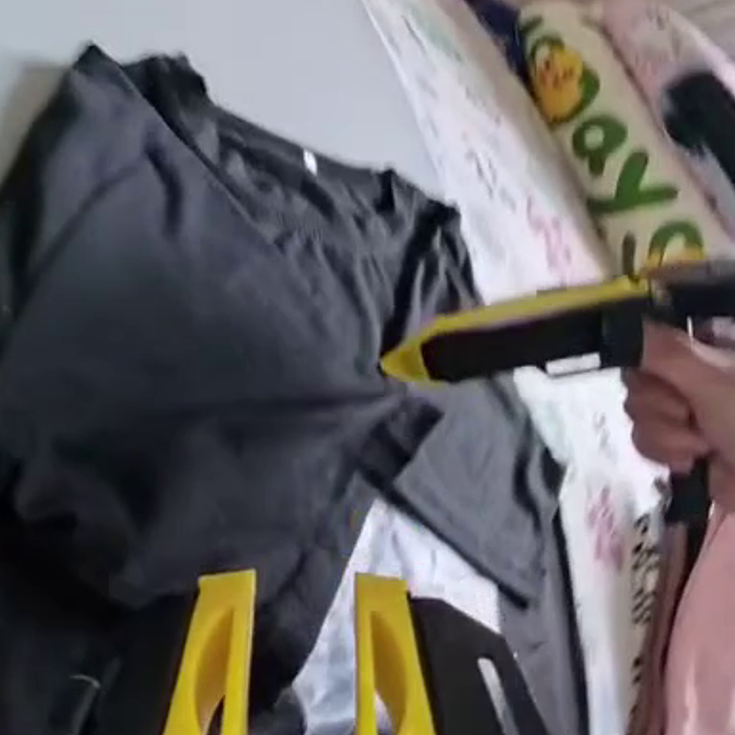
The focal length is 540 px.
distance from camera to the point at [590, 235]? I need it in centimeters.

Somewhere near 111.0cm.

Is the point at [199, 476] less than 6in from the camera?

No

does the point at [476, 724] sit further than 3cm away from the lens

Yes

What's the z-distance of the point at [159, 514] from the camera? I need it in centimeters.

It's 18.6cm away.

